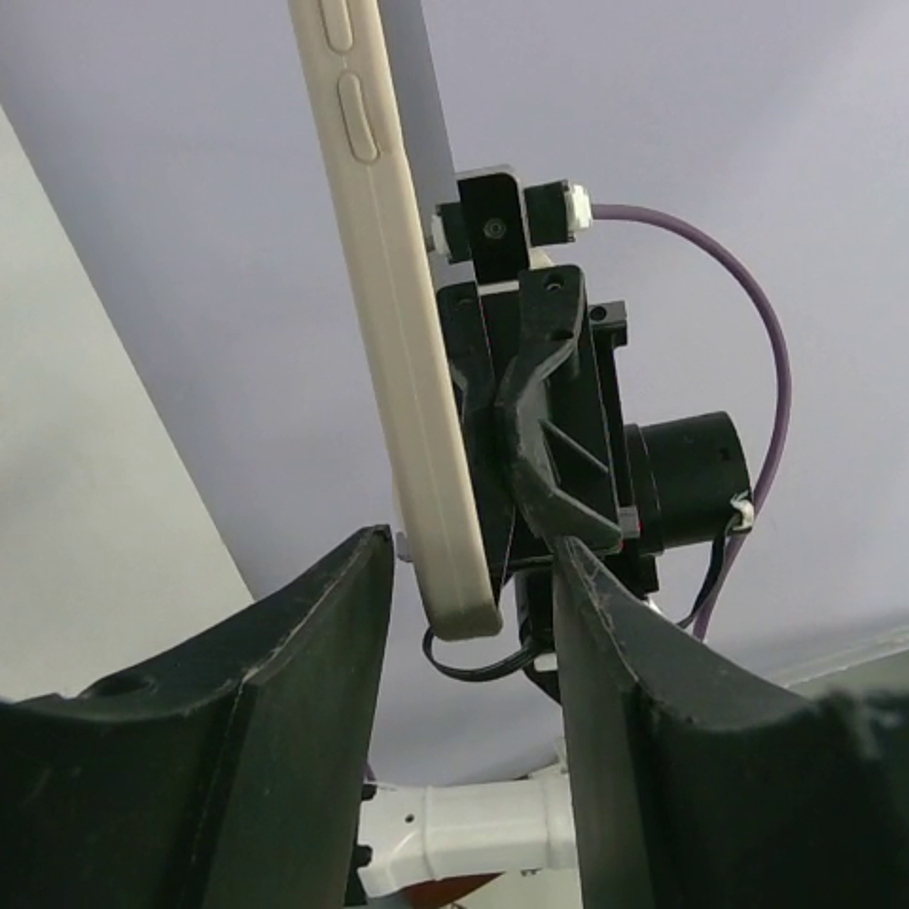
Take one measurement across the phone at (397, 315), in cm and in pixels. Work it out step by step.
Actual span ≈ 1.1 cm
Edges: (360, 324), (434, 308)
Span in pixels = sqrt((434 - 360)^2 + (324 - 308)^2) = 76 px
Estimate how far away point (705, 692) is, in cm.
7.3
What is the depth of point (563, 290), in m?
0.252
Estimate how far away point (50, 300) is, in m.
0.607
